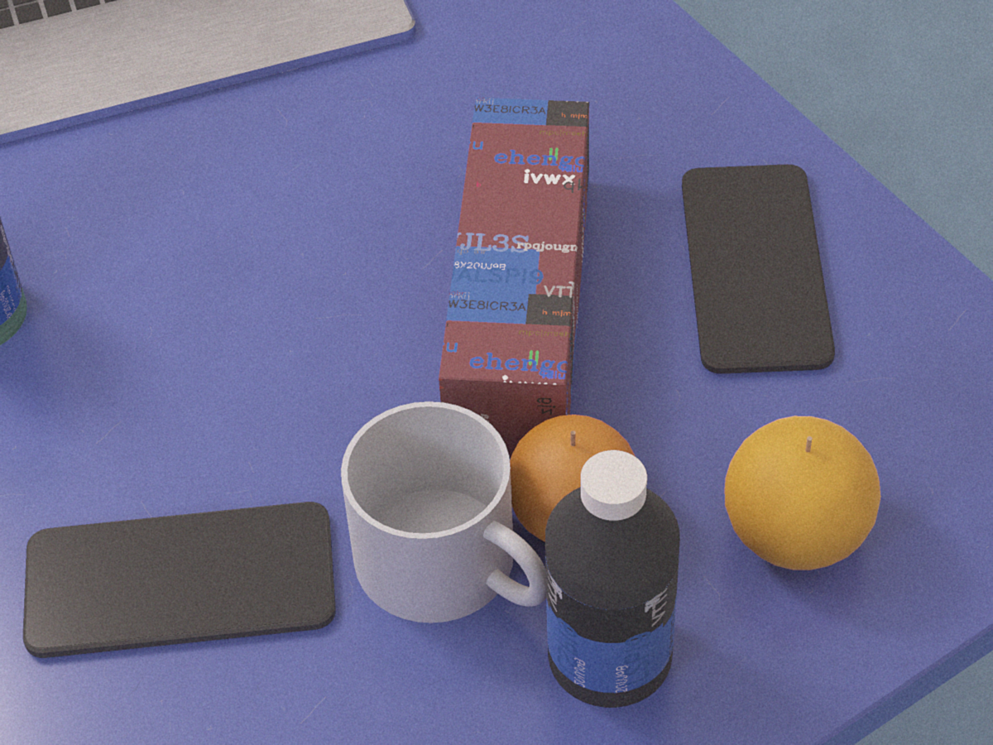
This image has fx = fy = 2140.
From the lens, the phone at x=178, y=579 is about 44 inches away.
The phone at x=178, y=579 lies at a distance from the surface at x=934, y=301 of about 18 inches.
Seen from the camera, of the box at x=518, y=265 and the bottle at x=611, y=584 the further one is the box.
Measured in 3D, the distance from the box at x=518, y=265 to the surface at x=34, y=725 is 14 inches.
